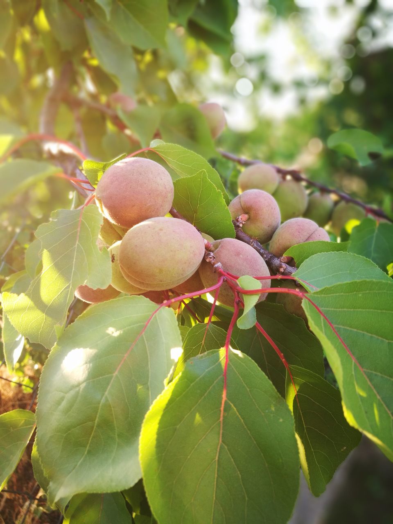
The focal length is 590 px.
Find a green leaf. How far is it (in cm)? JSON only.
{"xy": [102, 394], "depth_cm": 23.1}
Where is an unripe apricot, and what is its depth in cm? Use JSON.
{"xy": [161, 253], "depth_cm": 24.7}
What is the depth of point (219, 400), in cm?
24.1
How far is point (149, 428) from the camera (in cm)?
22.8
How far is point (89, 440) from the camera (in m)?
0.229
